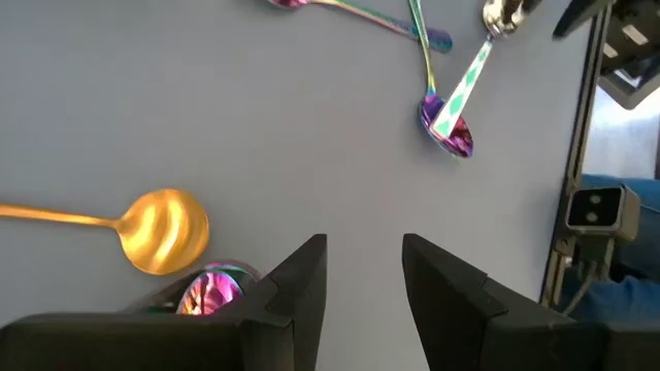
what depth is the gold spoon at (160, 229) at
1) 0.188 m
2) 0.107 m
1
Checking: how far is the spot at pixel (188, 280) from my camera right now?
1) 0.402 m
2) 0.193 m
2
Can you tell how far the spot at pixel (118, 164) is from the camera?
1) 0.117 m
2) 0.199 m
2
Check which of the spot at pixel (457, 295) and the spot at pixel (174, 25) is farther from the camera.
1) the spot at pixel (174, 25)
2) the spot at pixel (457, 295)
1
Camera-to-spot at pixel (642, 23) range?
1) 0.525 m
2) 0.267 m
1
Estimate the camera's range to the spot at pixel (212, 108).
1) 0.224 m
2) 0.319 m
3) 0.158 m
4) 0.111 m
1
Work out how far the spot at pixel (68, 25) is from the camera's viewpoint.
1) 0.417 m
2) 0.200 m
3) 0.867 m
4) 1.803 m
2
